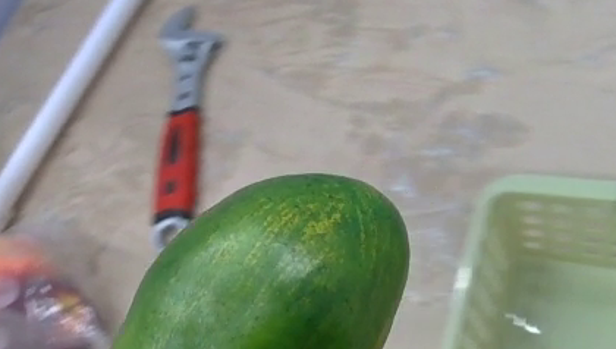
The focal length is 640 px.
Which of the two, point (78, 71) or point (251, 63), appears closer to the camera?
point (251, 63)

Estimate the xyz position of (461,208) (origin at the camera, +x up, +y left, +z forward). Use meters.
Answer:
(-0.024, -0.102, 0.440)

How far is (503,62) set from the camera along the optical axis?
0.48 m

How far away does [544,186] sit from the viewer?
339 millimetres

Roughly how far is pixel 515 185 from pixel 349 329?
249 millimetres

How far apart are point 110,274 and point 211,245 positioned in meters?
0.42

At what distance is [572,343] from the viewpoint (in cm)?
37.3

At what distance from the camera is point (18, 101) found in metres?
0.67

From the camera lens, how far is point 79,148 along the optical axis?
1.960ft

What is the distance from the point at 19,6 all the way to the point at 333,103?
452 millimetres

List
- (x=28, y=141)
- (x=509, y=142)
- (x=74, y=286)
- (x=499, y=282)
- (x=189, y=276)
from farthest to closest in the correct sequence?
(x=28, y=141), (x=74, y=286), (x=509, y=142), (x=499, y=282), (x=189, y=276)

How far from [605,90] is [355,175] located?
0.565 feet

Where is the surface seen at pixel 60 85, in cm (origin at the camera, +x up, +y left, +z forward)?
(8.6, 24.0, 60.9)

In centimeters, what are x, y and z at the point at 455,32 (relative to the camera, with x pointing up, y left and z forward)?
(10.6, -11.0, 51.2)

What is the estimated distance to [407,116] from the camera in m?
0.49

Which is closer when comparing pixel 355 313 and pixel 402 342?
pixel 355 313

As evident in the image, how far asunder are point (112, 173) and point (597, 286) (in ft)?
1.31

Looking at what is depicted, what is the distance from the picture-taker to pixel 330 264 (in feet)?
0.39

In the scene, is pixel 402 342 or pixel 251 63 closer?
pixel 402 342

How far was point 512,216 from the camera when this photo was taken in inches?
14.17

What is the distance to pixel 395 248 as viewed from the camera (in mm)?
132

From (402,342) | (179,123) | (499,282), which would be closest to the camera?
(499,282)

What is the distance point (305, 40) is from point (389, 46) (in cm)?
7.6
